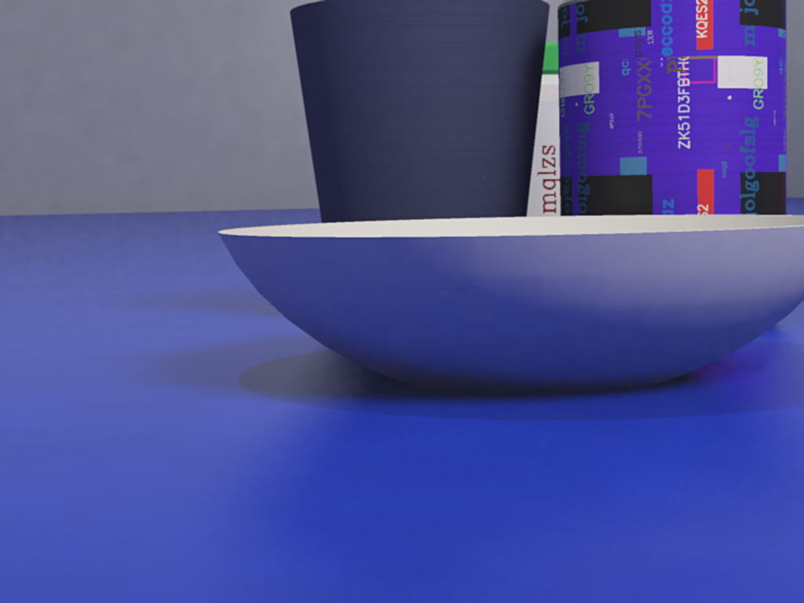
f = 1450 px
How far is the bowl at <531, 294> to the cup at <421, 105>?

190 mm

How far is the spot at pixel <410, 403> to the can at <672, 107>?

169 mm

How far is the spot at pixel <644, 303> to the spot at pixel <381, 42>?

200 mm

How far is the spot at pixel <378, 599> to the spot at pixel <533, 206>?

523 mm

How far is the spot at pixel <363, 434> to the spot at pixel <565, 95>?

220 mm

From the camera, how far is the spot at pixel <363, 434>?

281 mm

